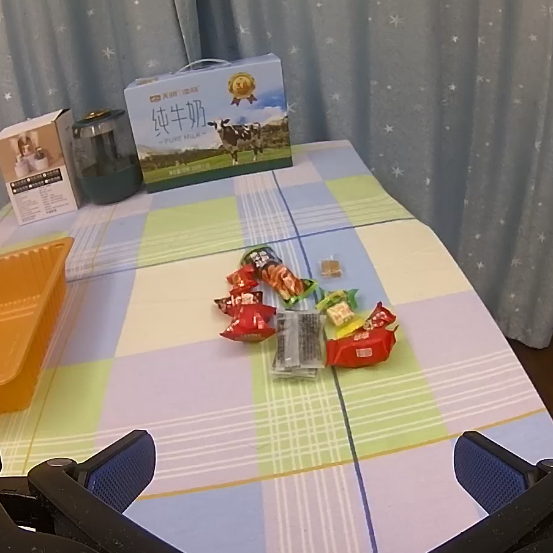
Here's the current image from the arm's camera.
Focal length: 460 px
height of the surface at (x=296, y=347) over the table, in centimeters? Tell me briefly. It's 2.1 cm up.
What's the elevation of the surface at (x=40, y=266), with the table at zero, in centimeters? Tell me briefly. It's 4.1 cm up.
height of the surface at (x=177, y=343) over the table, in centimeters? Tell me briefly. Its height is 0.0 cm.
